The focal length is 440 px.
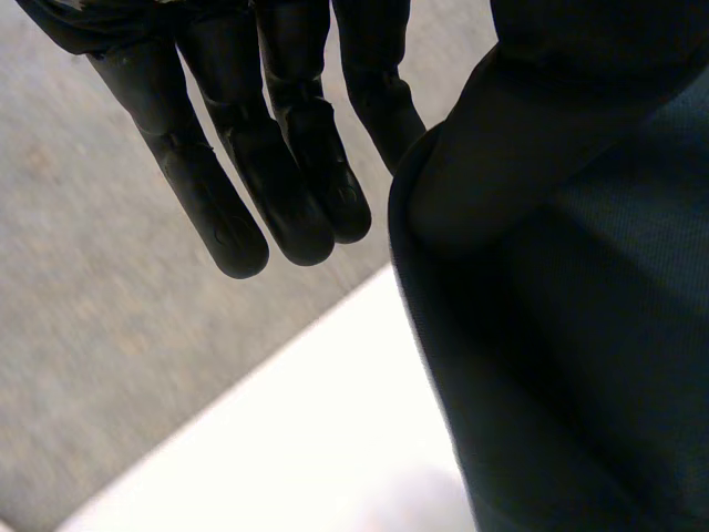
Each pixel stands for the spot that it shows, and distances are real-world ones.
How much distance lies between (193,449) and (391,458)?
33.1 centimetres

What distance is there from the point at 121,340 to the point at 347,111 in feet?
1.600

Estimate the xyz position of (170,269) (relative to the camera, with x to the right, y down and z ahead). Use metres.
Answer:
(-0.268, 0.000, 0.626)

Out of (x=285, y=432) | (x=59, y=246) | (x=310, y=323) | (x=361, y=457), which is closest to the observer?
(x=361, y=457)

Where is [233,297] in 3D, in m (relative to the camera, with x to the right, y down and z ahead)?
(-0.187, 0.043, 0.666)

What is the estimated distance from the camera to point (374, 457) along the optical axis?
14.51 inches

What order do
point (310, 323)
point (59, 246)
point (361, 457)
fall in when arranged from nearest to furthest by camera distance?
point (361, 457), point (59, 246), point (310, 323)

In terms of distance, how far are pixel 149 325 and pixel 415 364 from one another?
15.69 inches

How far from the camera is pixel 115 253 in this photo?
59.7 cm

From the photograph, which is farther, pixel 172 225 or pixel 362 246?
pixel 362 246

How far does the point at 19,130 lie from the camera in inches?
21.25

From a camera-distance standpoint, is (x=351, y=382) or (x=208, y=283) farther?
(x=208, y=283)

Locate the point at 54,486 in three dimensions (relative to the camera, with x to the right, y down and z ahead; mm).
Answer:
(-417, 300, 598)

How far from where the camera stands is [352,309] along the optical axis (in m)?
0.676

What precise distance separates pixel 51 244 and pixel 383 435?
49.5 cm

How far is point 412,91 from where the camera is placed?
0.748 m

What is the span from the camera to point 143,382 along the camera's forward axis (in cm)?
62.9

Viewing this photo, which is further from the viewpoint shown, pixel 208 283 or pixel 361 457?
pixel 208 283

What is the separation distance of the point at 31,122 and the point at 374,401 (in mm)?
545

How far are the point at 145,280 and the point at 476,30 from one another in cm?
70.7

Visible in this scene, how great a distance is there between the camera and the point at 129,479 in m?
0.602

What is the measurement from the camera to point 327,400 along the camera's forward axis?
0.486 metres

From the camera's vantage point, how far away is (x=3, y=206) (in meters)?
0.542
